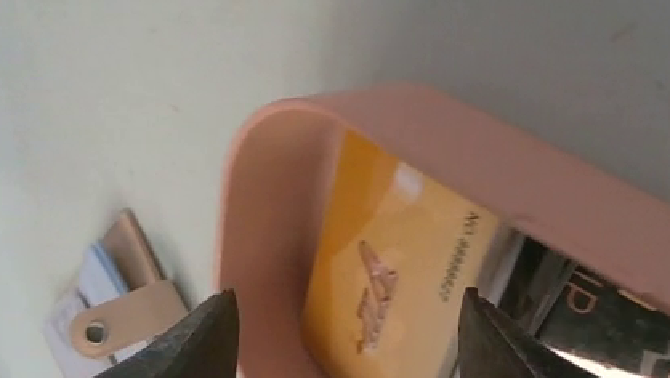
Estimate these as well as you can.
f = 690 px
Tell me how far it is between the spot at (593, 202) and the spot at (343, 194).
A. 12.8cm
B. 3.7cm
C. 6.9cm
C
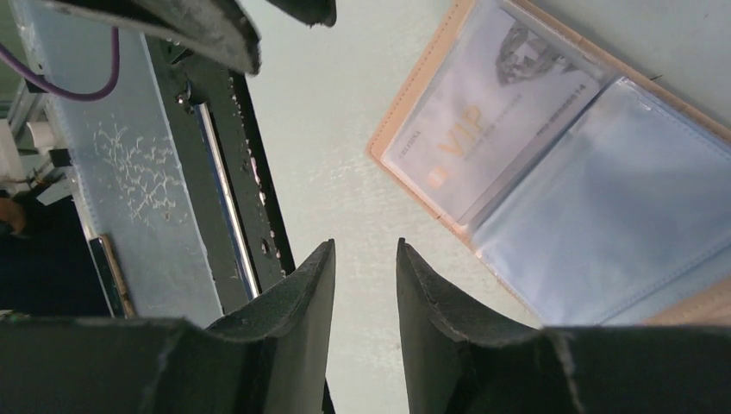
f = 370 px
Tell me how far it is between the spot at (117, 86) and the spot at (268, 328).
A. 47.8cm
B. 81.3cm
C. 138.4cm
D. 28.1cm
A
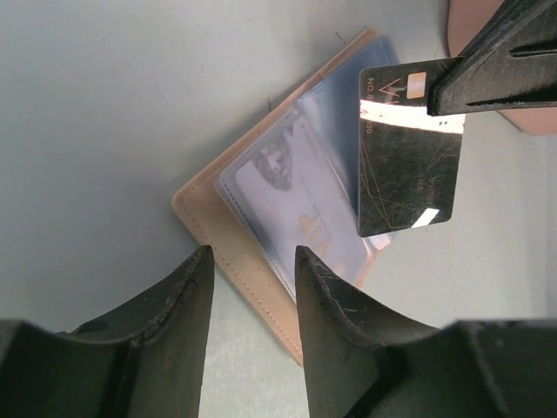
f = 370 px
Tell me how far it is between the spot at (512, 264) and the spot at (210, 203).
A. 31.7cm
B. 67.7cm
A
